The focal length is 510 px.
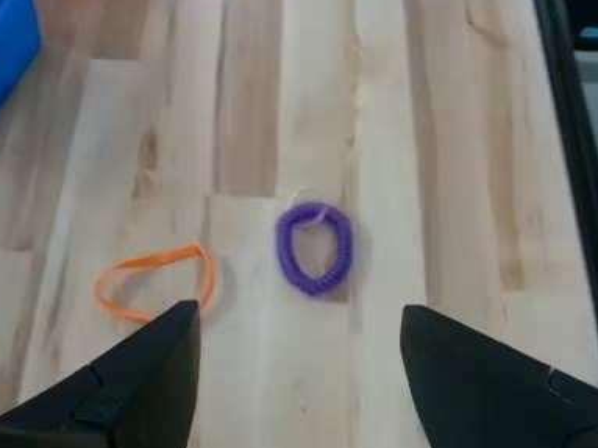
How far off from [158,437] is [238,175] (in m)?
0.248

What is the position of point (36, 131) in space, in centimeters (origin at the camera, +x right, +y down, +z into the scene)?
(-17.0, -6.0, 31.5)

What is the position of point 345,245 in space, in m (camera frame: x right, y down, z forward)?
(0.026, 0.013, 0.293)

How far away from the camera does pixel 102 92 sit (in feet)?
1.085

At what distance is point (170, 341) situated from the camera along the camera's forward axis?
82mm

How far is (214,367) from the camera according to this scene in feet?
0.873

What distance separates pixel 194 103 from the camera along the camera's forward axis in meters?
0.333

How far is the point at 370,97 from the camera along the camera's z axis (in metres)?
0.345

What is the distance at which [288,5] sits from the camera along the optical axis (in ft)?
1.222

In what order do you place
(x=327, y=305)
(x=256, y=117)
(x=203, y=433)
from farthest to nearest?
(x=256, y=117) > (x=327, y=305) > (x=203, y=433)

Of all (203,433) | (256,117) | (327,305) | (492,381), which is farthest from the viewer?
(256,117)

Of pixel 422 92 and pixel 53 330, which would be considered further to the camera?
pixel 422 92

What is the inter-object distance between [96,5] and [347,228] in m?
0.247

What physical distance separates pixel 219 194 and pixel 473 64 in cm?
19.9

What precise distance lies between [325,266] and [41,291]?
163mm

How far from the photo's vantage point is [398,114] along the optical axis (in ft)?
1.118

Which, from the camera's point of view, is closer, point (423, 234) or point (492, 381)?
point (492, 381)

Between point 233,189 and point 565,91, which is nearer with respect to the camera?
point 233,189

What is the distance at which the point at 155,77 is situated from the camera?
339mm

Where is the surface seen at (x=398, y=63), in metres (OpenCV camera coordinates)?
(0.067, -0.110, 0.358)

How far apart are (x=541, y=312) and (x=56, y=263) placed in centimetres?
27.7

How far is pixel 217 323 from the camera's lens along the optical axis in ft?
0.905

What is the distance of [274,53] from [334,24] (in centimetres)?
5.1
